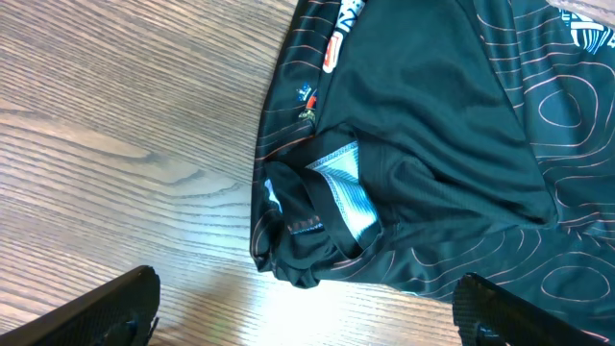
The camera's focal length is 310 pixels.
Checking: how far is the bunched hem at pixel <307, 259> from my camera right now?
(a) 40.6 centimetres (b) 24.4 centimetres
(b)
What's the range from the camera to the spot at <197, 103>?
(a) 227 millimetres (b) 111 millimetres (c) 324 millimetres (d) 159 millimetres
(a)
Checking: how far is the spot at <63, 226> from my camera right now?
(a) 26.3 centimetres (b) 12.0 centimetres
(a)
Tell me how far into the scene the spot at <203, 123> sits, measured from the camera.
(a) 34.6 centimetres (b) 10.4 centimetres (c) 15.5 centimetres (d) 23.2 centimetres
(d)
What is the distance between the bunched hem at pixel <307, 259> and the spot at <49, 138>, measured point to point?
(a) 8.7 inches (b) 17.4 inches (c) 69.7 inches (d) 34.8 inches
(a)
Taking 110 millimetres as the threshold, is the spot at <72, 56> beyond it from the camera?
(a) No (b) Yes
(b)
